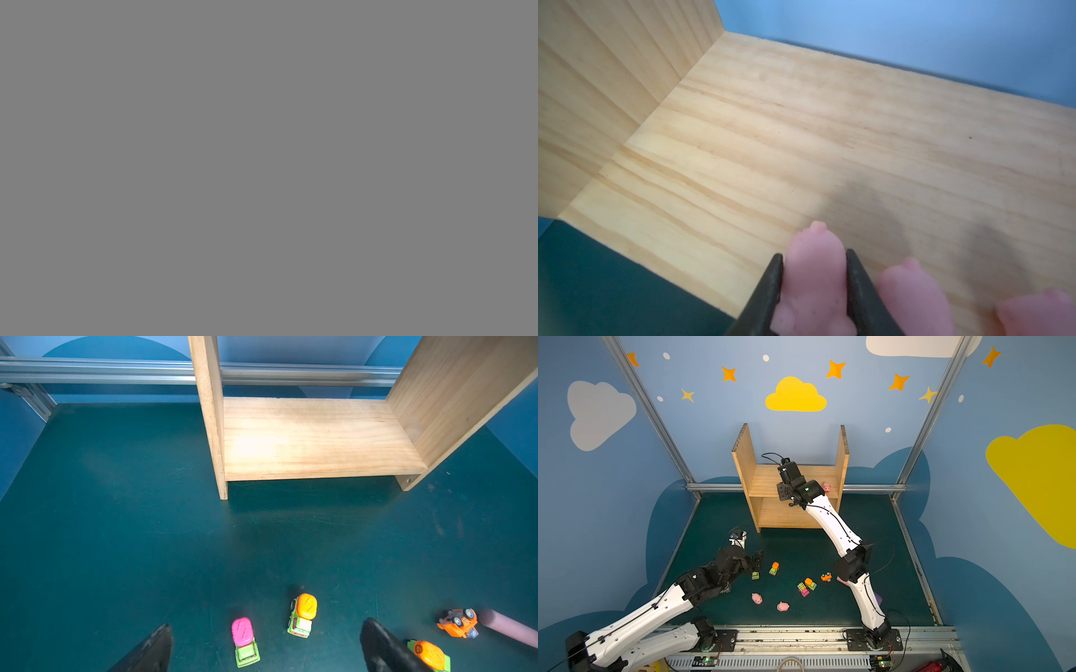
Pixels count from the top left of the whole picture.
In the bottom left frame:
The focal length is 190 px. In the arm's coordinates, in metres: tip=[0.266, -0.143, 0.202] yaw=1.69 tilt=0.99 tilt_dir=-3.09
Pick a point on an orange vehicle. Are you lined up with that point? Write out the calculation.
Orange vehicle: pixel (458, 622)
Going straight down, the gripper lands at: (250, 636)
Gap right in the image ≈ 0.302 m
Gap up in the image ≈ 0.013 m
Image right, in the arm's axes = (cos(yaw), sin(yaw)) = (cos(1.69), sin(1.69)) = (-0.119, 0.993)
Image up, in the arm's axes = (-sin(yaw), cos(yaw)) = (-0.993, -0.119)
Move = gap right × image right + gap up × image up = 0.302 × (-0.119, 0.993) + 0.013 × (-0.993, -0.119) = (-0.049, 0.298) m
Goal = tip + move = (0.266, -0.143) + (-0.049, 0.298) = (0.217, 0.155) m
Length of the move = √((-0.049)² + 0.298²) = 0.302 m
Lined up (within 0.02 m)? 0.302 ≥ 0.02, so no
